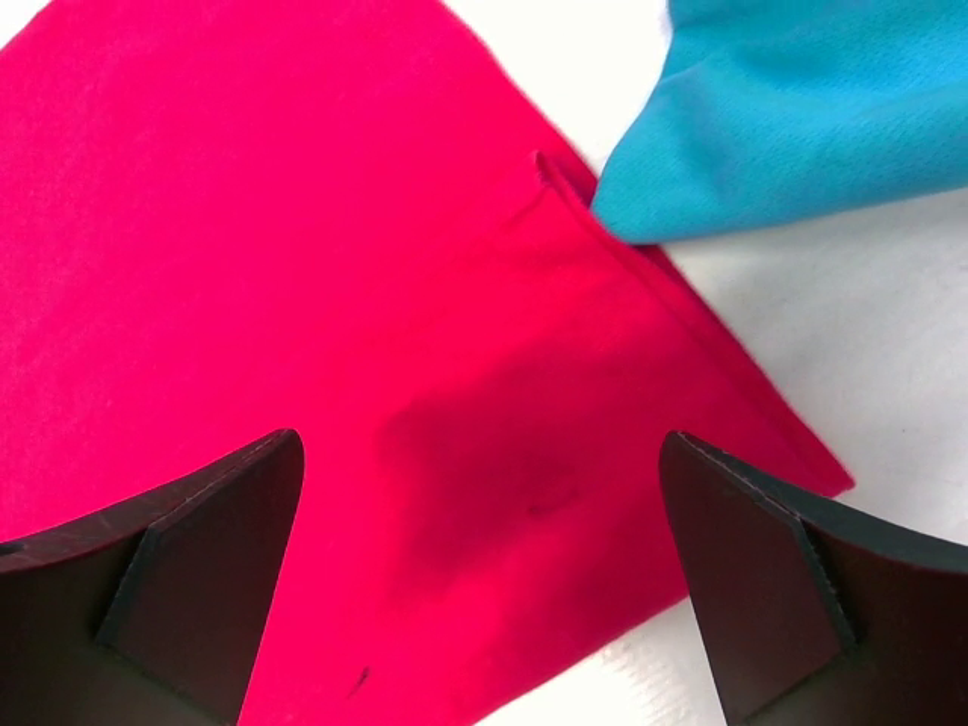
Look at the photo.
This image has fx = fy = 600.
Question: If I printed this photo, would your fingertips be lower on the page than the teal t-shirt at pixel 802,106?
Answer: Yes.

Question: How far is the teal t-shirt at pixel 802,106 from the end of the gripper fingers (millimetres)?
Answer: 106 millimeters.

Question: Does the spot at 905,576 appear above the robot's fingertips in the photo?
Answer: No.

